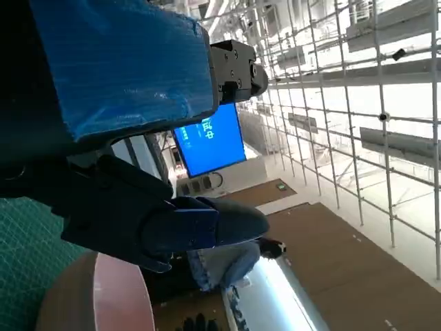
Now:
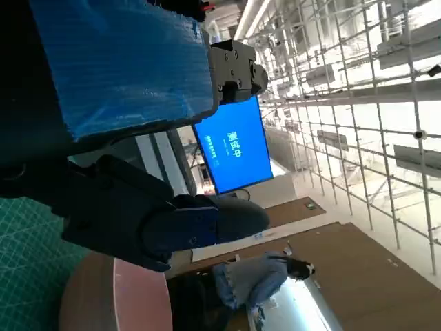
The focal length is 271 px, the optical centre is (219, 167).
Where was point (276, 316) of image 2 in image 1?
[250, 294]
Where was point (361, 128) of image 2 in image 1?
[330, 111]
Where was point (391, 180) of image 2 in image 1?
[357, 161]
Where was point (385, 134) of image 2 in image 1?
[352, 116]
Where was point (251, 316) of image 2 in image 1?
[226, 295]
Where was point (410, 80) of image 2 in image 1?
[376, 63]
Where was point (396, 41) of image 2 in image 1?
[364, 24]
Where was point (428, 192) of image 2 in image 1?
[390, 171]
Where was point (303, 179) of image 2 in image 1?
[274, 162]
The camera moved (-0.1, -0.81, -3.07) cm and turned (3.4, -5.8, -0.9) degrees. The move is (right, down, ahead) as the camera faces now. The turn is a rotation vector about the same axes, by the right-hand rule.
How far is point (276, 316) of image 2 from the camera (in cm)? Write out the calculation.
Match in image 1: (250, 294)
Lens distortion: small
With the camera's turn undone = (250, 294) rotated by (-3.4, 5.8, 0.9) degrees = (277, 317)
Parallax in x = 277 - 276 = 1 px, too small to triangulate
Estimated depth ≈ 273.8 cm
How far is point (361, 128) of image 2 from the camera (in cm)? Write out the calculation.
Match in image 1: (330, 111)
Lens distortion: small
With the camera's turn undone = (330, 111) rotated by (-3.4, 5.8, 0.9) degrees = (363, 127)
Parallax in x = 363 - 361 = 2 px, too small to triangulate
Estimated depth ≈ 346.7 cm
